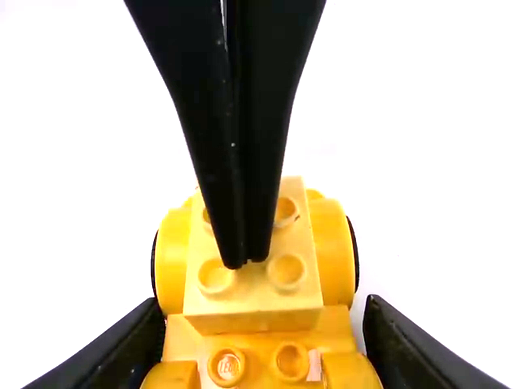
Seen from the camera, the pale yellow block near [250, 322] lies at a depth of 7.3 cm.
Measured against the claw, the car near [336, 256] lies right.
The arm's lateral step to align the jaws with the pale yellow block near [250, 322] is 0.3 cm left.
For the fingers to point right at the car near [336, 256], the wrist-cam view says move up.
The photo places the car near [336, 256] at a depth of 8.4 cm.
